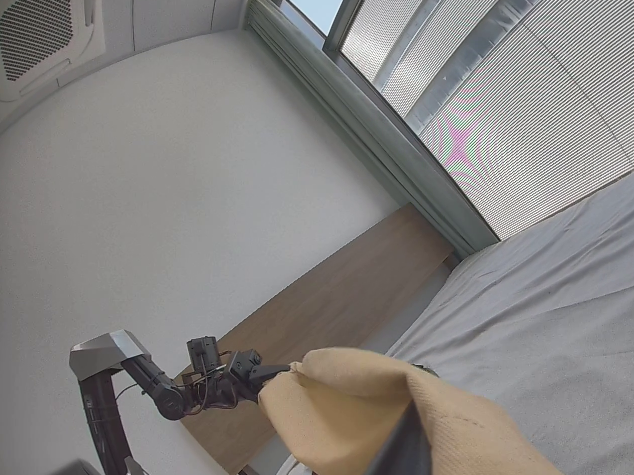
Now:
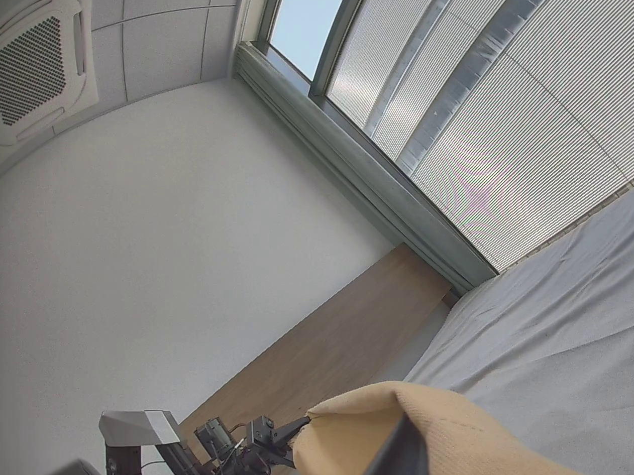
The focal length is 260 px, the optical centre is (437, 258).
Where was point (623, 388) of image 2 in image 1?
[620, 337]
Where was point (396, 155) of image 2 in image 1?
[403, 117]
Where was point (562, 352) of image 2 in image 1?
[564, 307]
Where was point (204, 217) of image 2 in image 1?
[212, 166]
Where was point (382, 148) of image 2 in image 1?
[393, 107]
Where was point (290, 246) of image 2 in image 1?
[298, 199]
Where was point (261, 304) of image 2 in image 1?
[268, 253]
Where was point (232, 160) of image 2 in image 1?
[242, 111]
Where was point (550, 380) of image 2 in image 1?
[552, 331]
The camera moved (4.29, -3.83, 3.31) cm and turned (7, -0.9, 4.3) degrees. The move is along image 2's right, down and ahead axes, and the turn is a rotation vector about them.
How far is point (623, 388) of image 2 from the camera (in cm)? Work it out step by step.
Match in image 1: (620, 337)
Lens distortion: too large to triangulate
Estimated depth ≈ 28.0 cm
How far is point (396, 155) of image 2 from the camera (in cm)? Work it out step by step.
Match in image 1: (403, 117)
Lens distortion: too large to triangulate
Estimated depth ≈ 145.6 cm
